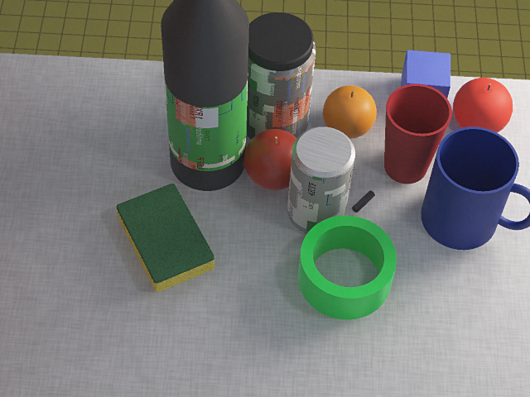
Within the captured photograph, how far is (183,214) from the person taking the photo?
3.998 ft

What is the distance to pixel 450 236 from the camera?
1.22 metres

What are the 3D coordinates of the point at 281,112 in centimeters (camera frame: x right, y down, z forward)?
(1.8, -9.7, 124.6)

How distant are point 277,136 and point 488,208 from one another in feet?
0.81

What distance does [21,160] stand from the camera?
1.28 metres

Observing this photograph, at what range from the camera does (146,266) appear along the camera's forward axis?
46.51 inches

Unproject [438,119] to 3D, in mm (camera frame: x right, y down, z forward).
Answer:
(195, -89, 1241)

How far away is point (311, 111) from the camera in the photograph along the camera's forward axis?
1.34 metres

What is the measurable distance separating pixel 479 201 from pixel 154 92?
1.406ft

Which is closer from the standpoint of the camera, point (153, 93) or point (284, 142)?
point (284, 142)

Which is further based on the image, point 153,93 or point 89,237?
point 153,93

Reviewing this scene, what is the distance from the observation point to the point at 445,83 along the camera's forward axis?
51.21 inches

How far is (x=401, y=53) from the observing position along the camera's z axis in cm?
261.8

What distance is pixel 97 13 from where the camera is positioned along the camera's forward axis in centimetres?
265.8

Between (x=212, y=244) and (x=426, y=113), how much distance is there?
284mm

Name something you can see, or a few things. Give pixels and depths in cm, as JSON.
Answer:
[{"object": "sponge", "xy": [165, 237], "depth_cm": 120.1}, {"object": "mug", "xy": [476, 170], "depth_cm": 124.7}]

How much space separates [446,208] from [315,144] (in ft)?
0.53

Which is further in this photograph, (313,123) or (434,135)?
(313,123)
